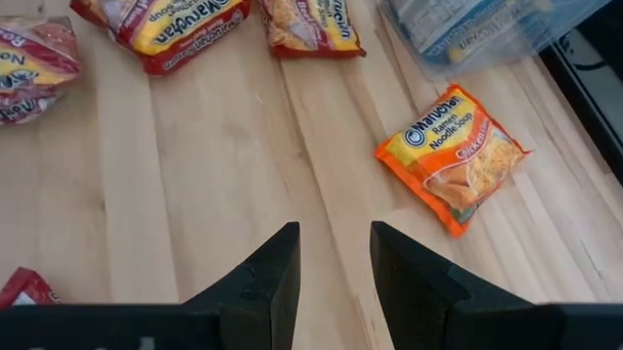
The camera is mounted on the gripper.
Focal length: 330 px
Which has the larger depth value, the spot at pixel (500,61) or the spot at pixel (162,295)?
the spot at pixel (500,61)
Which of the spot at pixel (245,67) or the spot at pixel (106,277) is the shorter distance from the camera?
the spot at pixel (106,277)
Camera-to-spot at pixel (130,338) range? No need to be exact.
about 0.03 m
